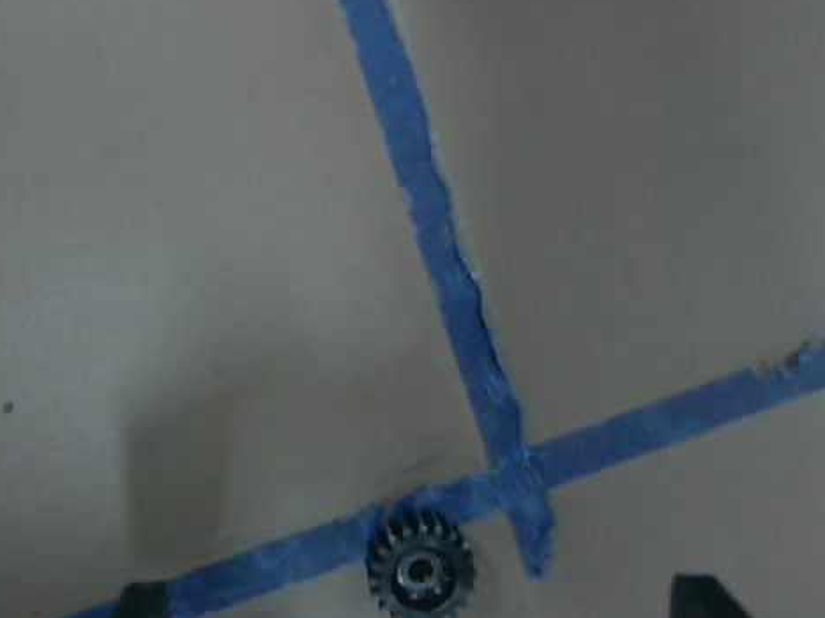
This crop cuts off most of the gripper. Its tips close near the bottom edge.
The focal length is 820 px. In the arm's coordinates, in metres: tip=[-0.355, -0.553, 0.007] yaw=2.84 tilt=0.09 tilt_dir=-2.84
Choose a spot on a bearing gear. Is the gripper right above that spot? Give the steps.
Bearing gear: at (421, 567)
Spot straight below the gripper: (410, 583)
Offset right in the picture ~ 0.003 m
Offset up in the picture ~ 0.002 m
Picture right, in the arm's axes = (cos(yaw), sin(yaw)) = (cos(2.84), sin(2.84)) = (-0.955, 0.297)
Picture up, in the arm's axes = (-sin(yaw), cos(yaw)) = (-0.297, -0.955)
Move = offset right * picture right + offset up * picture up = 0.003 * (-0.955, 0.297) + 0.002 * (-0.297, -0.955) = (-0.003, -0.001) m
Goal = tip + move = (-0.355, -0.553) + (-0.003, -0.001) = (-0.358, -0.554) m
Distance to move = sqrt((-0.003)**2 + (-0.001)**2) = 0.003 m
Lined up (within 0.02 m)? 0.003 < 0.02, so yes
